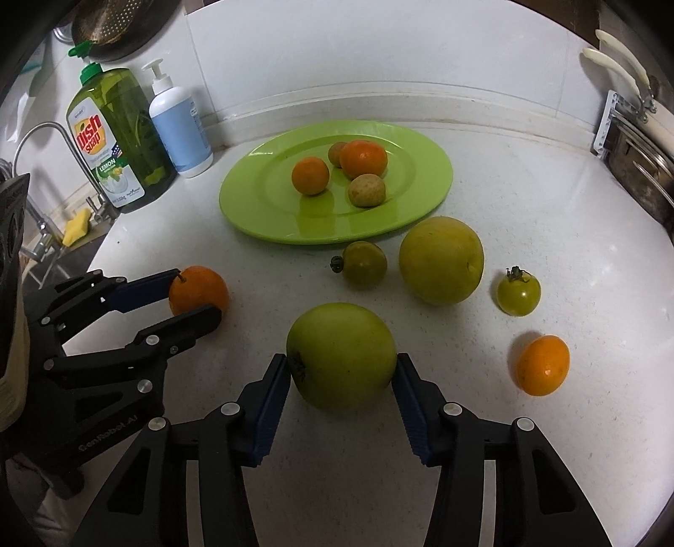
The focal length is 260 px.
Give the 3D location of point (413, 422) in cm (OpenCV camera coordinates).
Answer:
(2.5, 4.5, 7.8)

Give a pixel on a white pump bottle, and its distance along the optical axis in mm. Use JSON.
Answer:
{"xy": [181, 126], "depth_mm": 232}

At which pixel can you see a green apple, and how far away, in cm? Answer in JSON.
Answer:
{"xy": [341, 356], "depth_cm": 9.2}

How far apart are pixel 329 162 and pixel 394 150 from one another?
0.071m

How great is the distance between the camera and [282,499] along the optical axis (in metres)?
0.099

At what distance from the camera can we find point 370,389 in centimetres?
9.5

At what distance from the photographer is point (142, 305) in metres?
0.135

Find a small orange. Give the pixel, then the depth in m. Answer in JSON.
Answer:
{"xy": [543, 365], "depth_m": 0.097}

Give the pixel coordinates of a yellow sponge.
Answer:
(76, 227)

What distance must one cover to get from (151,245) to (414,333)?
10.67 inches

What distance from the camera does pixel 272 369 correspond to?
0.326 ft

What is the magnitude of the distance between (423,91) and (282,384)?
0.403 m

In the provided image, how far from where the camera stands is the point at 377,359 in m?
0.095

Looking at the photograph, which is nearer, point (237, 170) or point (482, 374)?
point (482, 374)

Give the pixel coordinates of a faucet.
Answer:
(77, 155)

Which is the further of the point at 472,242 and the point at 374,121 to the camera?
the point at 374,121

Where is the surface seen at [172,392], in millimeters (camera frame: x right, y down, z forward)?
(-110, 68, 135)

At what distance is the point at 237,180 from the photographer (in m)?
0.231

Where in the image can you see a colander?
[113, 25]

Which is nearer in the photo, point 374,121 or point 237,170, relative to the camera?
point 237,170

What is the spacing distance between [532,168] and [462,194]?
5.93 inches

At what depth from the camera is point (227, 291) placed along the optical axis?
0.519 ft

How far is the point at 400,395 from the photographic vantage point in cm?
9.8
